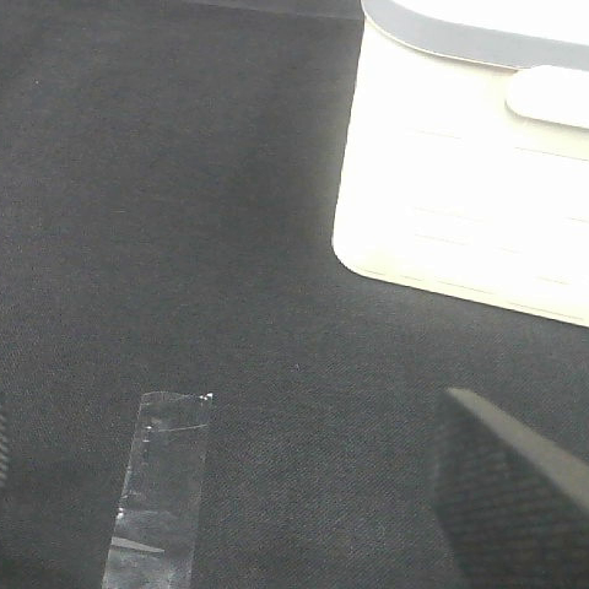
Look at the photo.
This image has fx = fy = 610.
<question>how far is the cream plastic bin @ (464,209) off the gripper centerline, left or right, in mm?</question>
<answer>Probably 135 mm right.</answer>
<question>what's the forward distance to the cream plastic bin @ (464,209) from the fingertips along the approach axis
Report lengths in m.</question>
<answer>Approximately 0.215 m.</answer>
